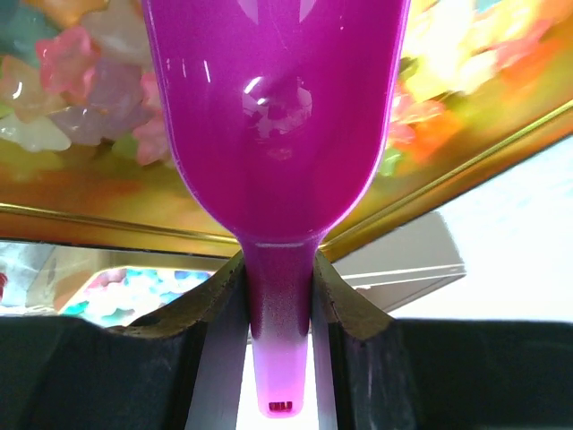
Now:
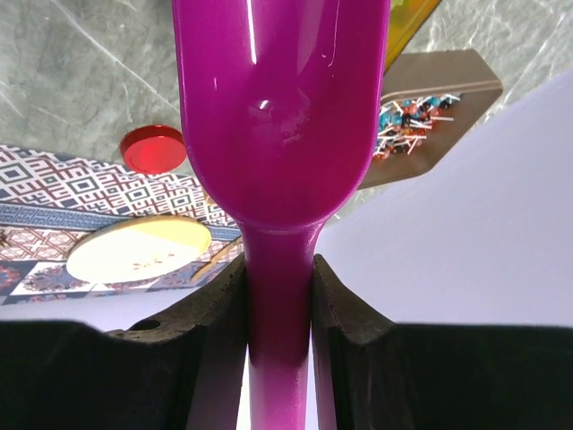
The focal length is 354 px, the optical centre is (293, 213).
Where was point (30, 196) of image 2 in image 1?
out of view
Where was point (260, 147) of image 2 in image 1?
moved
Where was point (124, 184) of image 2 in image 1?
out of view
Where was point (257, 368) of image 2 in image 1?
moved
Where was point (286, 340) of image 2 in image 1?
moved
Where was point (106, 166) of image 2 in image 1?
out of view
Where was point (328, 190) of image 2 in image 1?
moved
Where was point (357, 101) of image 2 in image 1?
moved
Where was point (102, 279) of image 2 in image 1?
out of view
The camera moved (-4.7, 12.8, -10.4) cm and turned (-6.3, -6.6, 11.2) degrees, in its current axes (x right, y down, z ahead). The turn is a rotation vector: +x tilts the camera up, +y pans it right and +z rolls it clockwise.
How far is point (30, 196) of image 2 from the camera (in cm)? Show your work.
Same point in image 1: out of view, so can't triangulate
Estimated depth ≈ 35.8 cm
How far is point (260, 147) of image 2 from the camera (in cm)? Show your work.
Same point in image 1: it moved, so can't triangulate
Estimated depth ≈ 10.4 cm
